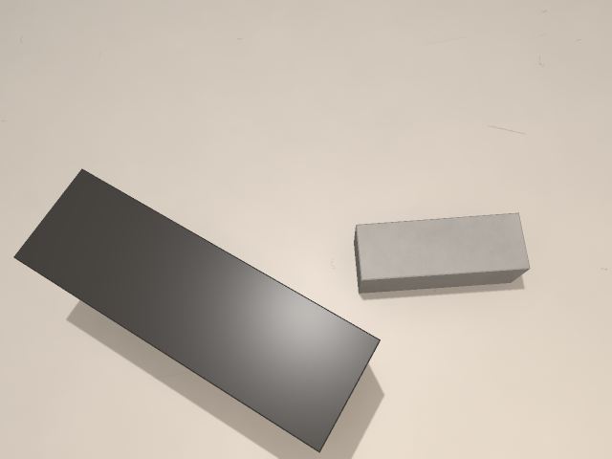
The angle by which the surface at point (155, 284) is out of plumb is 90 degrees.
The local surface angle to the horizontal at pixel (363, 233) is 0 degrees.
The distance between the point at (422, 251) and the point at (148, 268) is 0.201 metres.
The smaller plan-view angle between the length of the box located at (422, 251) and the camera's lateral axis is 3 degrees.
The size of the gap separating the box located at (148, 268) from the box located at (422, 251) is 0.044 metres.
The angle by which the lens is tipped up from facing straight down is 19 degrees.
